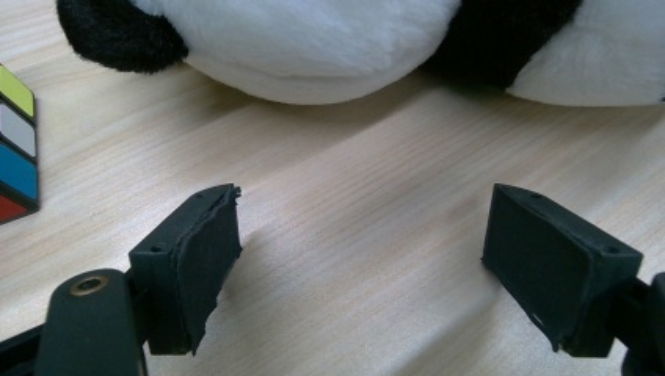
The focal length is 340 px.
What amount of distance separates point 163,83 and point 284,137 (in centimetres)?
5.9

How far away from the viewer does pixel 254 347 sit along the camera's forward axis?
0.09 metres

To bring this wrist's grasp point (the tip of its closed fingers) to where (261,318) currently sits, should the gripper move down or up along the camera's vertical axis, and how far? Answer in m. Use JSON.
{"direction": "down", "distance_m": 0.030}

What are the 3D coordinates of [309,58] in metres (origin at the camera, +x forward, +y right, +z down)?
(0.084, -0.006, -0.032)

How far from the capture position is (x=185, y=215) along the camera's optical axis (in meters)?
0.07

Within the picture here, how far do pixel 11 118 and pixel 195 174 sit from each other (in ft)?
0.21

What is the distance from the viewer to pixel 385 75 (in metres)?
0.10

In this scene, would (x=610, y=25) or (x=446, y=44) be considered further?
(x=446, y=44)

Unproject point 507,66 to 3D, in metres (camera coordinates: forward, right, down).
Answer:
(0.101, 0.052, -0.036)

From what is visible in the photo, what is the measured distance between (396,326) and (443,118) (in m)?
0.08

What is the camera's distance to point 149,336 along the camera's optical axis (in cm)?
6.5

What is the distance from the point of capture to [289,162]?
12.1 centimetres

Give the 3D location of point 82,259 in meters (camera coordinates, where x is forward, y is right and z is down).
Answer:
(0.104, -0.077, 0.022)

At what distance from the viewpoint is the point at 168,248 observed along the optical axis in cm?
6.2

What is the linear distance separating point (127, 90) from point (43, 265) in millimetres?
73

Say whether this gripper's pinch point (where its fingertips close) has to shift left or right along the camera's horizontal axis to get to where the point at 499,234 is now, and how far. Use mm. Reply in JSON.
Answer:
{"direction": "right", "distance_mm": 32}

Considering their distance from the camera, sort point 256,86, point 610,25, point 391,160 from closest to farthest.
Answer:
point 610,25 → point 256,86 → point 391,160

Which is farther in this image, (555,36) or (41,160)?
(41,160)

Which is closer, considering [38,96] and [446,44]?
[446,44]

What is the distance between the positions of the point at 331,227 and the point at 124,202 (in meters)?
0.07

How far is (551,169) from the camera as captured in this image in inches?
4.66

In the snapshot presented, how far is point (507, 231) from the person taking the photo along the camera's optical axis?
8.1 cm

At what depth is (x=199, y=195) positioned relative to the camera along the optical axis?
0.09 m

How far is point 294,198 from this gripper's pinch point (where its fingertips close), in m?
0.02

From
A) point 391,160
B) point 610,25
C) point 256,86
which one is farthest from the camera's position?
point 391,160

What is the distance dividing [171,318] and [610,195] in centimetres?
13.5

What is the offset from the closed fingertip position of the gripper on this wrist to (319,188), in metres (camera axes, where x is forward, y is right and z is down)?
(0.002, -0.014, -0.007)
